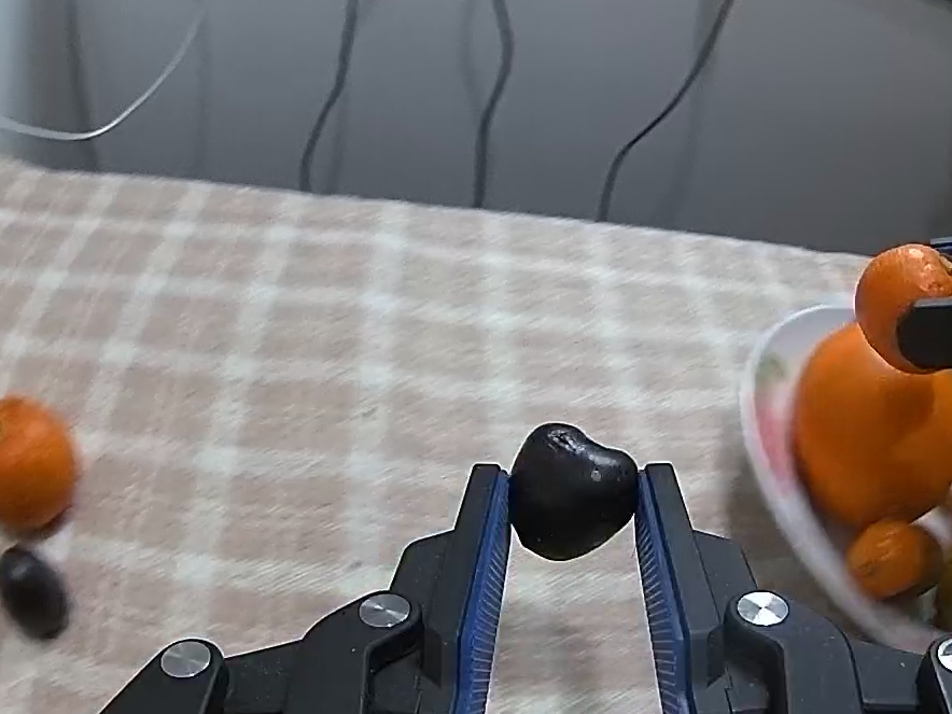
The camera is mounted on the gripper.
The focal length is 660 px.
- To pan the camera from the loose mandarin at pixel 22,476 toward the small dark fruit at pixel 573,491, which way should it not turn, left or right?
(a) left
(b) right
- a
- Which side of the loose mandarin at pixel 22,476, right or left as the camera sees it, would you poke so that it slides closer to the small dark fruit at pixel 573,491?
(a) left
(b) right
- a
